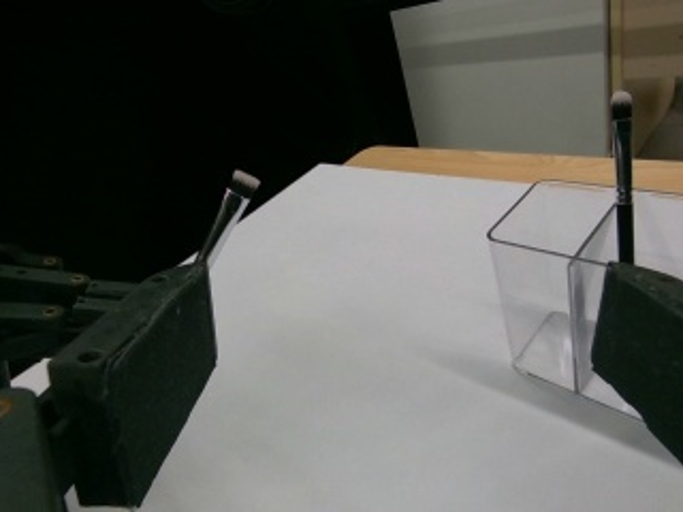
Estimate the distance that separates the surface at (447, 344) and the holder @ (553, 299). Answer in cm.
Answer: 10.7 cm
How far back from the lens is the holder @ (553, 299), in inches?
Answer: 8.7 in
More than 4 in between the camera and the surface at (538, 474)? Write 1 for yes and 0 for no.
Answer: 1
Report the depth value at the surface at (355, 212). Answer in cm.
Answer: 51.1 cm
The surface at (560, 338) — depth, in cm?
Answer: 23.3 cm
